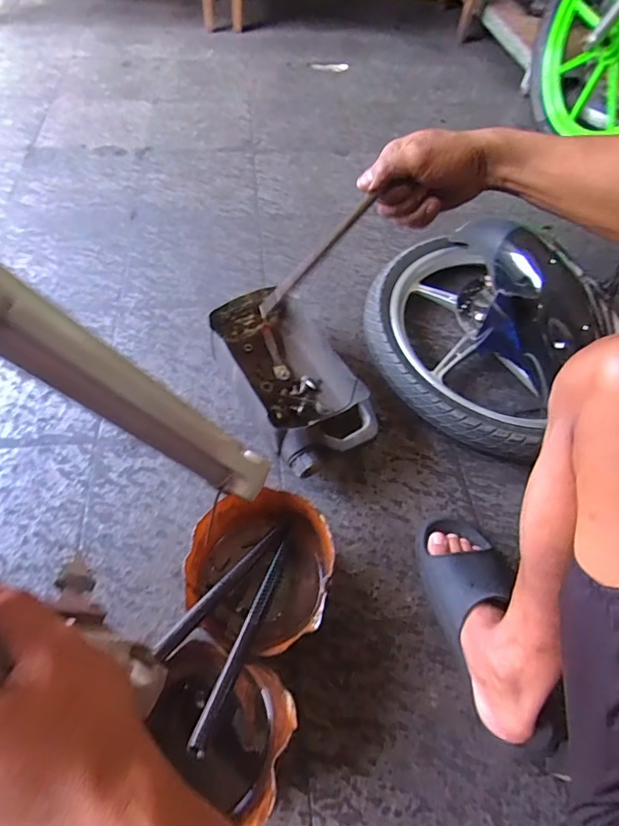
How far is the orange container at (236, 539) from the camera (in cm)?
62.7
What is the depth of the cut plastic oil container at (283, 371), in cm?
80.5
